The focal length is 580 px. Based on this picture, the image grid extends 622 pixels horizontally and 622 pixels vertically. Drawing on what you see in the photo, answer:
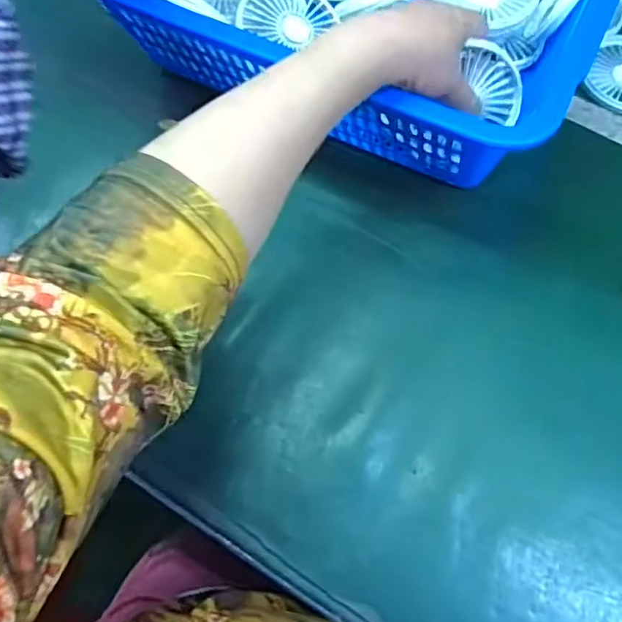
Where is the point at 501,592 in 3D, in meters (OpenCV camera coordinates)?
(0.112, 0.162, 0.338)

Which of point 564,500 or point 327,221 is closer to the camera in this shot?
point 564,500

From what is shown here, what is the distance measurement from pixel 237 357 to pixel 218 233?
14.6 cm

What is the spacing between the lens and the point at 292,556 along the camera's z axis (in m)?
0.360

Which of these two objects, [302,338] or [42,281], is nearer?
[42,281]

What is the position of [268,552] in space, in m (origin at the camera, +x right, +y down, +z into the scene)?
(-0.021, 0.140, 0.364)

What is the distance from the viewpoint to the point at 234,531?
0.372 metres

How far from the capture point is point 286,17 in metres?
0.460

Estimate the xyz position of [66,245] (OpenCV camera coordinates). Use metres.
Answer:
(-0.096, -0.028, 0.258)

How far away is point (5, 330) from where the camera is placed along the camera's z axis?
8.85 inches

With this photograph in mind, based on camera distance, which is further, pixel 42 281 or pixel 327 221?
pixel 327 221

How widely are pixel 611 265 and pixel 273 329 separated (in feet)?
0.812

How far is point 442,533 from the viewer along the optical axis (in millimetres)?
352

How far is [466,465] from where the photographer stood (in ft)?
1.197

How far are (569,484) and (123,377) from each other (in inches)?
10.48

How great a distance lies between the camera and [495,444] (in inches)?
14.44

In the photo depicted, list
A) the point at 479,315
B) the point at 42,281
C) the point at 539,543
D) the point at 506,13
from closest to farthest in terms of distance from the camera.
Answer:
the point at 42,281 → the point at 539,543 → the point at 479,315 → the point at 506,13

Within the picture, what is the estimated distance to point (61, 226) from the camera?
0.259 m

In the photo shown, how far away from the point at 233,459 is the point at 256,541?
50mm

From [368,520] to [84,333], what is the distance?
0.667 ft

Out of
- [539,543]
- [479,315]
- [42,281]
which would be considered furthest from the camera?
[479,315]

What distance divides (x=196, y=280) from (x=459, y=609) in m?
0.237

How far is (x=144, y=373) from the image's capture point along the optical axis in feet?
0.876
